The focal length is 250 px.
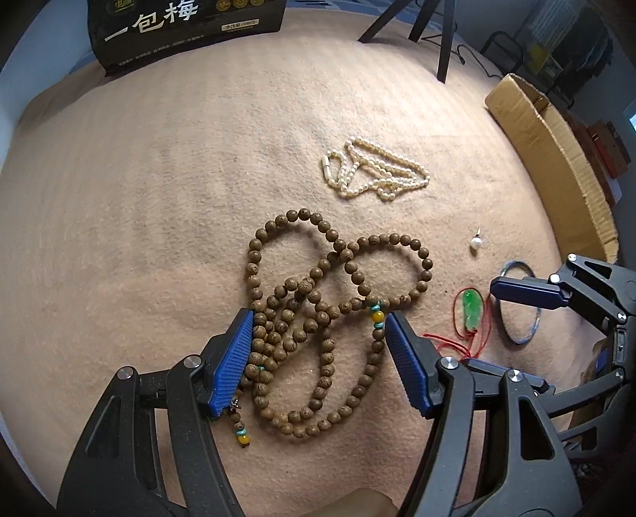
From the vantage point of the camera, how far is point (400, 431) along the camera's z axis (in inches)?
4.20

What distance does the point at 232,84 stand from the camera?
0.547 ft

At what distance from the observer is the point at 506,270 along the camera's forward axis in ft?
0.493

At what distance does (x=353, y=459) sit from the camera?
3.89 inches

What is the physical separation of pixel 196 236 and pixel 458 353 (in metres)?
0.170

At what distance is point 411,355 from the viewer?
0.264ft

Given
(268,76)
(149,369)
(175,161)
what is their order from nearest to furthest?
1. (149,369)
2. (175,161)
3. (268,76)

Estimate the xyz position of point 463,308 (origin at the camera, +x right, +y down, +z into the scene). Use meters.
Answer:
(0.094, 0.037, 0.135)

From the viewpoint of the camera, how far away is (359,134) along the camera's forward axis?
0.542 feet

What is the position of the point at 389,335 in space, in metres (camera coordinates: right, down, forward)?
(0.034, 0.040, 0.108)

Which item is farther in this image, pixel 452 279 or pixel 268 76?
pixel 268 76

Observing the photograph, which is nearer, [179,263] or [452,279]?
[179,263]

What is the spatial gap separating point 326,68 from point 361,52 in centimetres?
7.7

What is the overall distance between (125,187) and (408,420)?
0.232 meters

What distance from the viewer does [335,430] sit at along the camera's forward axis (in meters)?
0.103

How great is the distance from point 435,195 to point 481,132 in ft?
0.461

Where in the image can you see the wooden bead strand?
(318, 318)

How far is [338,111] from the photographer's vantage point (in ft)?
0.559
